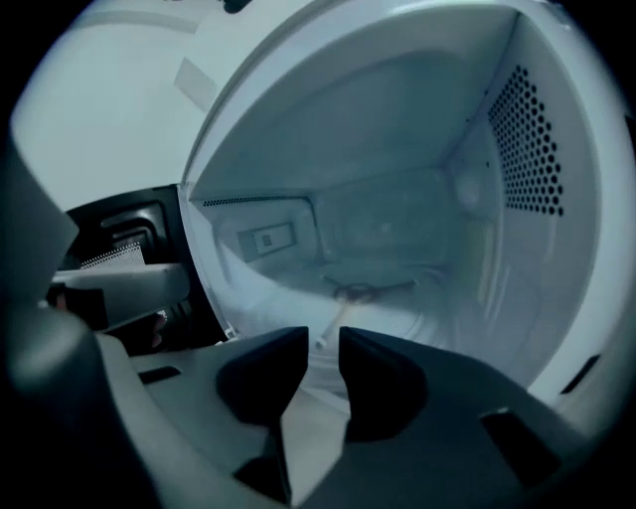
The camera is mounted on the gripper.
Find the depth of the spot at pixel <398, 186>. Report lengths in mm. 246 millimeters.
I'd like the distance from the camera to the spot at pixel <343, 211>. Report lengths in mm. 334 millimeters.
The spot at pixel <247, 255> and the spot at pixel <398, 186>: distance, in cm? 30.1 centimeters.
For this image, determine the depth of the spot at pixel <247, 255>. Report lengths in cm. 24.5 centimeters.
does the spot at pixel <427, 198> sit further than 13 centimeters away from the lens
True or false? True.
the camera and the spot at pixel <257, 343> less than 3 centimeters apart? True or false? False.
